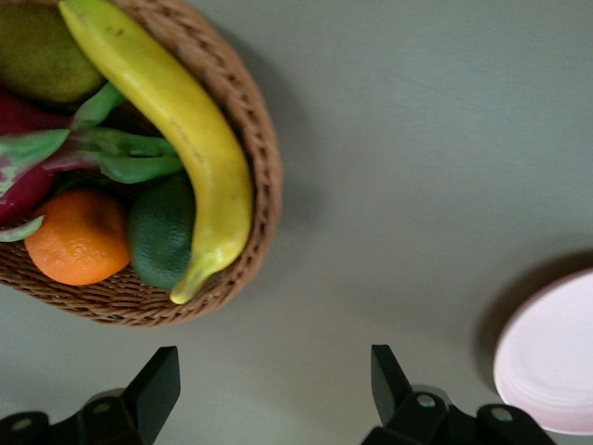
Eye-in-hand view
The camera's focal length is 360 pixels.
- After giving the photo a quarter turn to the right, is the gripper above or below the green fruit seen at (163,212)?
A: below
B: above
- A
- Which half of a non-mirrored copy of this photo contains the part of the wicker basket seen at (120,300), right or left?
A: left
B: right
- A
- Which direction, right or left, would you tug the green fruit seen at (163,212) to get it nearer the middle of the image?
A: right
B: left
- A
